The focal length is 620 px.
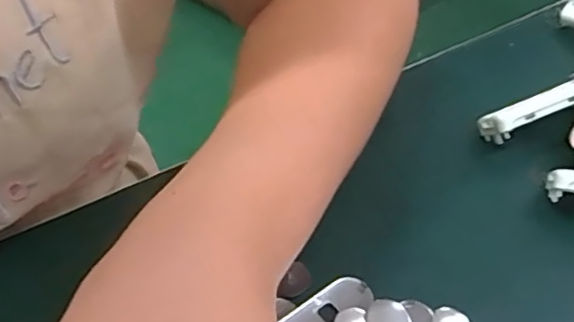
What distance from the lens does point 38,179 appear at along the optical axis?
0.247 m

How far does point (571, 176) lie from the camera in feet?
0.946

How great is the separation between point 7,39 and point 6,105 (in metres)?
0.023

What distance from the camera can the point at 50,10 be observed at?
0.218m

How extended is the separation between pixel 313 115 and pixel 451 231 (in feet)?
0.387

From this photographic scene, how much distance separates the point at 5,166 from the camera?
23.3cm

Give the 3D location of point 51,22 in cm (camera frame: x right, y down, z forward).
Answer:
(-8.1, -4.7, 22.0)

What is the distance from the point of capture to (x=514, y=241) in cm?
29.6

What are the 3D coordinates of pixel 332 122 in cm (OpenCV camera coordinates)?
(1.7, -1.4, 23.4)

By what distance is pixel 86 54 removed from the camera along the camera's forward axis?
234 mm

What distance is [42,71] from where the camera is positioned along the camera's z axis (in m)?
0.222

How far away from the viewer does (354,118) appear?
0.249 metres

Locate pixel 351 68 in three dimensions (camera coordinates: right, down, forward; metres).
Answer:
(0.025, -0.036, 0.251)

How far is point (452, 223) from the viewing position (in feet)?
1.012
